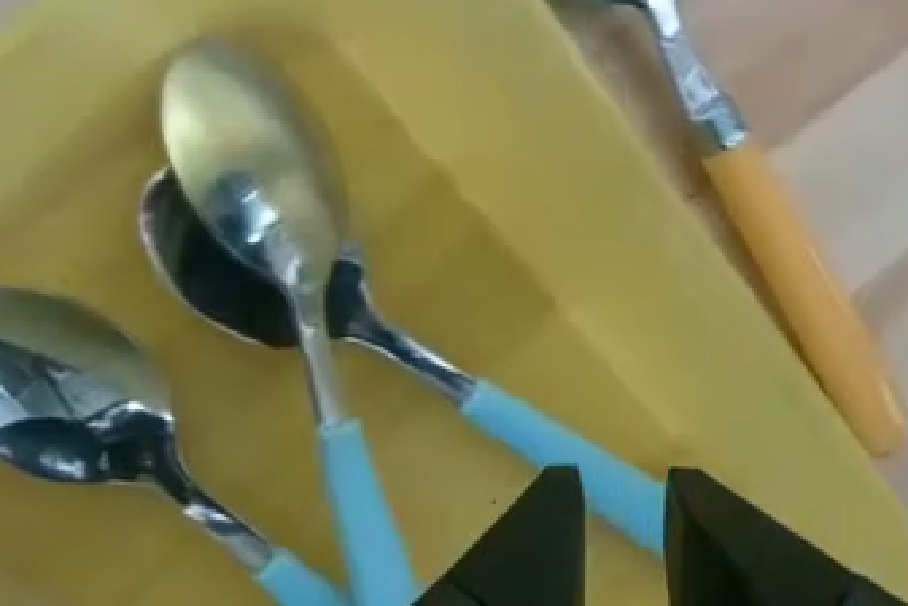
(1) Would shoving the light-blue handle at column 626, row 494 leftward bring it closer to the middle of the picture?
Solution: yes
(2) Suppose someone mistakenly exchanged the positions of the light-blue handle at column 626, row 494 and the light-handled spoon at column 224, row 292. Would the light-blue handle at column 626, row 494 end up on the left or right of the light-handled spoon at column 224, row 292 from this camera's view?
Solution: left
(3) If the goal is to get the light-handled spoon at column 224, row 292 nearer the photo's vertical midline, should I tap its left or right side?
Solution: left
